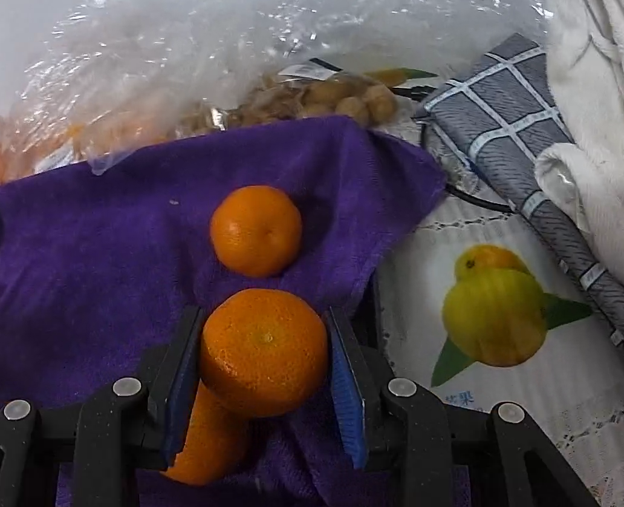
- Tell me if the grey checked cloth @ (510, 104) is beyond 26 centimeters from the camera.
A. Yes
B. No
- B
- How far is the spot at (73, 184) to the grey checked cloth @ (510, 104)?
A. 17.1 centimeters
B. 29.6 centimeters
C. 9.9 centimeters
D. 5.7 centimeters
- B
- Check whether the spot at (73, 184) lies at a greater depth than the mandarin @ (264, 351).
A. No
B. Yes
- B
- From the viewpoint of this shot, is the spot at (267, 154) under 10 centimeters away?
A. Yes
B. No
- B
